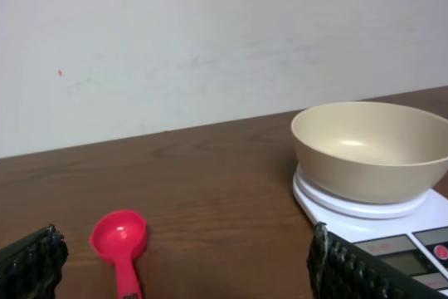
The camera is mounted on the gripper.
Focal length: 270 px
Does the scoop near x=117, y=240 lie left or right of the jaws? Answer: left
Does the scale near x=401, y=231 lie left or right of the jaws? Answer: right
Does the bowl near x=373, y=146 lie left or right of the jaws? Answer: right
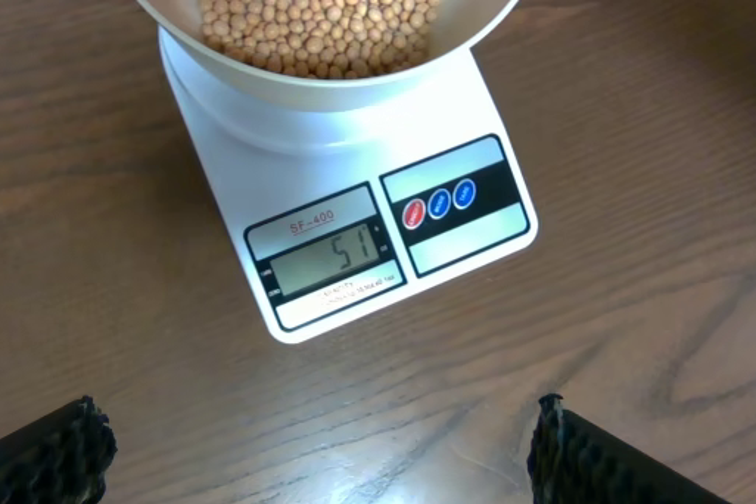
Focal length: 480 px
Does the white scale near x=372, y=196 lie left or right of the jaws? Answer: right
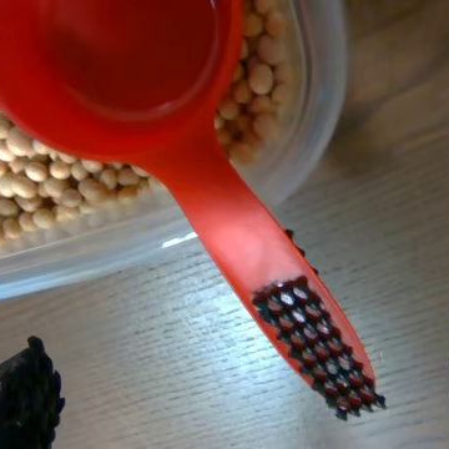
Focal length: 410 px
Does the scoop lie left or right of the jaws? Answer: left
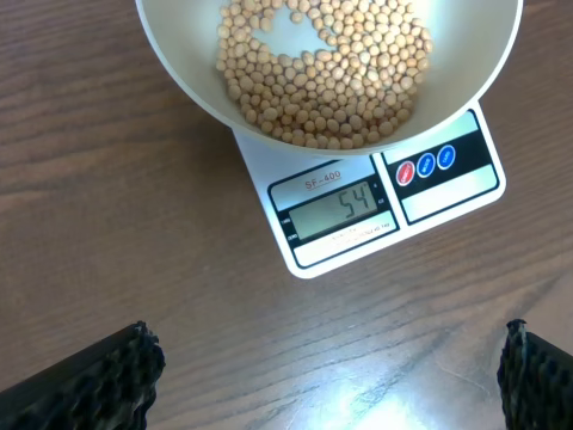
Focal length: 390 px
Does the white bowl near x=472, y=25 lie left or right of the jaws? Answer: right
